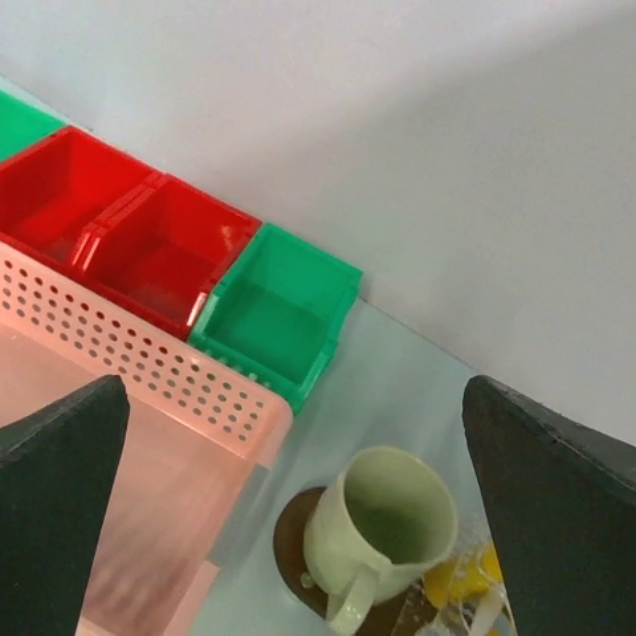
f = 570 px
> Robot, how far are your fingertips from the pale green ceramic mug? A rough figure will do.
329 mm
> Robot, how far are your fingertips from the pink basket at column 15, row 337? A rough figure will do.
430 mm
